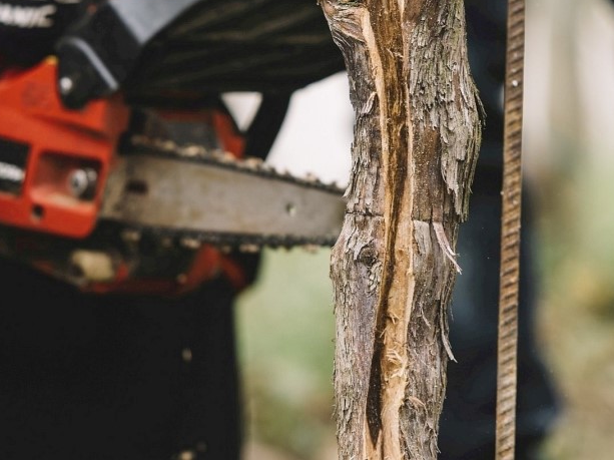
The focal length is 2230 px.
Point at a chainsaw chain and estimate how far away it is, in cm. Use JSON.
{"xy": [214, 237], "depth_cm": 156.0}
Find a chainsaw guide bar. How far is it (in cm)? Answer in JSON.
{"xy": [216, 199], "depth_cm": 155.8}
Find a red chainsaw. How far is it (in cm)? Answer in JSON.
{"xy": [125, 137], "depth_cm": 155.4}
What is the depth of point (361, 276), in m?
1.130
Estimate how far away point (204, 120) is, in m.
1.596
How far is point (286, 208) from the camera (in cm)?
156.0
